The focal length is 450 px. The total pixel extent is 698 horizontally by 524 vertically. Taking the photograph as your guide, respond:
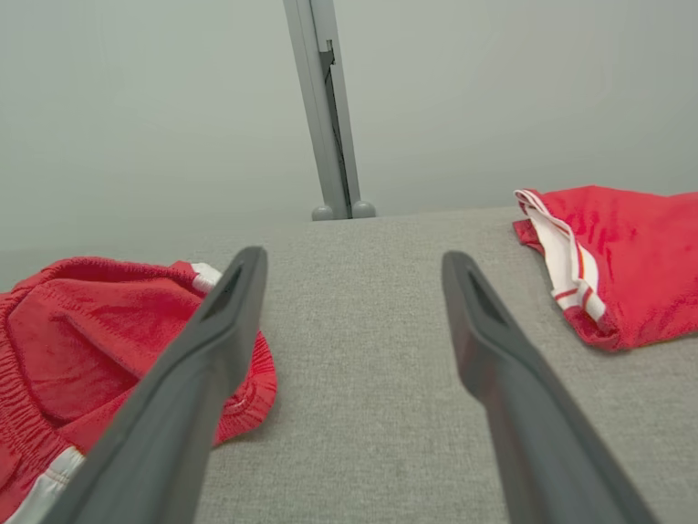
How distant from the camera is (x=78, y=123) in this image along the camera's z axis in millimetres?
724

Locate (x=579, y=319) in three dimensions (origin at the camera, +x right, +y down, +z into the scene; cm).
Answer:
(14.1, 3.4, 27.0)

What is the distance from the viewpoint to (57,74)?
2.235 feet

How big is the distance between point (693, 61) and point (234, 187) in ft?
2.289

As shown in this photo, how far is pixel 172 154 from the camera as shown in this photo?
0.734 m

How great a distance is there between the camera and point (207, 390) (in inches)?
2.90

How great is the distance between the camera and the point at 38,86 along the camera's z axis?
0.696 metres

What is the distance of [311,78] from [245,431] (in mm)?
535

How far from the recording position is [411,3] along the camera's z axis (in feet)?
1.864

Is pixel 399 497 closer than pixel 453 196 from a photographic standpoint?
Yes

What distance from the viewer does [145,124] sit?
709mm

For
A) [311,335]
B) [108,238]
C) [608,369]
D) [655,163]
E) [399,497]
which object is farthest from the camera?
[108,238]

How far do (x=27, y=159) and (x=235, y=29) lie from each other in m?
0.462

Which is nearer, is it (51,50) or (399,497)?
(399,497)

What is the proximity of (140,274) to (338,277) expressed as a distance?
0.147 m

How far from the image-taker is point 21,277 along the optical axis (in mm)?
456

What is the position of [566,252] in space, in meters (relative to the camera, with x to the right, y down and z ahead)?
(0.153, -0.007, 0.310)

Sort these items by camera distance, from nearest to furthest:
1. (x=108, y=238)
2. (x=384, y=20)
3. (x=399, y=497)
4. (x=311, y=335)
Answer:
1. (x=399, y=497)
2. (x=311, y=335)
3. (x=384, y=20)
4. (x=108, y=238)

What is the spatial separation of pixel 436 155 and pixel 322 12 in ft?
0.865

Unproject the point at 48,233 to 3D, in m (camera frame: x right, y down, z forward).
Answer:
(-0.583, -0.057, 0.866)

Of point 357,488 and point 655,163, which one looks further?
point 655,163

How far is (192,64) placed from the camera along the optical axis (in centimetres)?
64.6

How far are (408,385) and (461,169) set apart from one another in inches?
19.86
